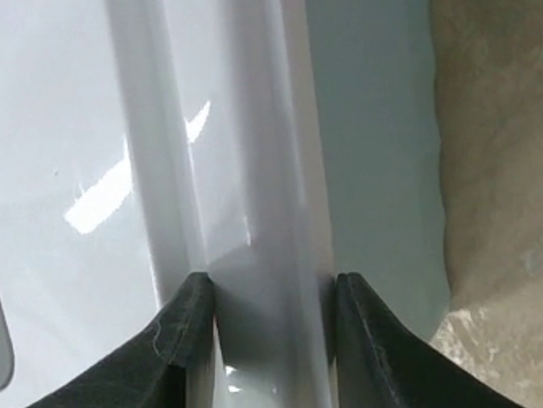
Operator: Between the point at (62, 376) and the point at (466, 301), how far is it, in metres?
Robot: 0.167
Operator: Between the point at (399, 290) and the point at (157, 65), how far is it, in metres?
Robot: 0.170
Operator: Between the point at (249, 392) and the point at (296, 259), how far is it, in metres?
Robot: 0.031
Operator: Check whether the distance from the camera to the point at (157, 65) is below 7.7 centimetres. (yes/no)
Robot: no
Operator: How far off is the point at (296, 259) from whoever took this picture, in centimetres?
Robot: 13.3
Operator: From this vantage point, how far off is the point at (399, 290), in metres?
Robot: 0.277
